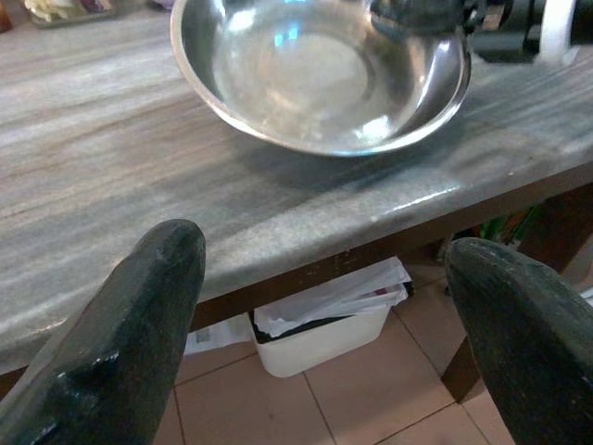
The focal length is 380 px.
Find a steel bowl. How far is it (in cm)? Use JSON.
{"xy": [306, 74], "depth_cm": 22.7}
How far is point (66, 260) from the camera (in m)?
0.158
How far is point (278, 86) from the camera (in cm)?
22.2
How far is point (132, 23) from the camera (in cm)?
38.7
